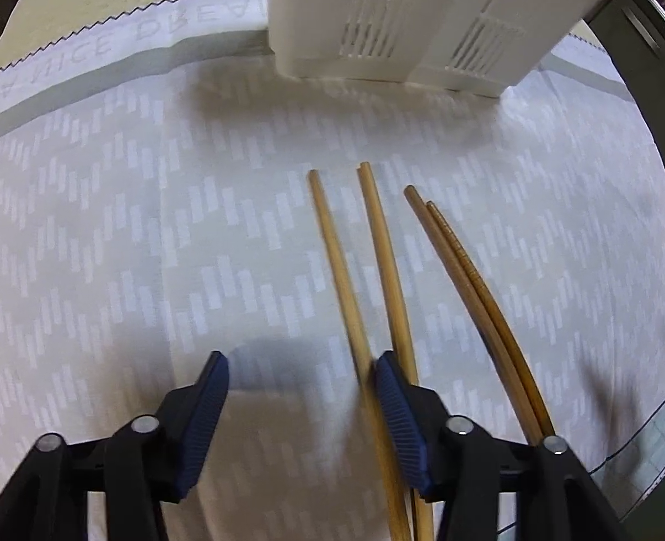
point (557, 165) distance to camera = 16.8 cm
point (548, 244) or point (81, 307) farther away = point (548, 244)
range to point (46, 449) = 5.3 cm
